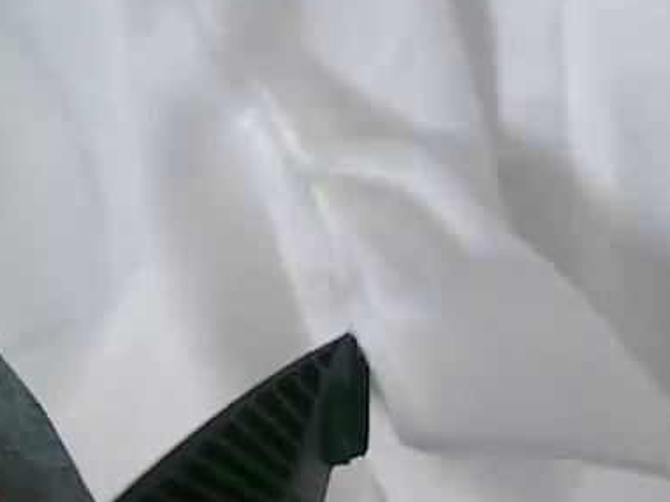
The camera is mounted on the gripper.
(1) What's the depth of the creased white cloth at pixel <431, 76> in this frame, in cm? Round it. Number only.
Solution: 12
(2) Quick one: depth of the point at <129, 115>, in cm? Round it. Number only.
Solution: 14
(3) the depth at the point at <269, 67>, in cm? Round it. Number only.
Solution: 13
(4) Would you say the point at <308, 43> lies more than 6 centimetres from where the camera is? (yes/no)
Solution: yes
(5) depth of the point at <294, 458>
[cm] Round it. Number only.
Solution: 10
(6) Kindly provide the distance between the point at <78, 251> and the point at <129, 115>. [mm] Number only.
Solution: 41
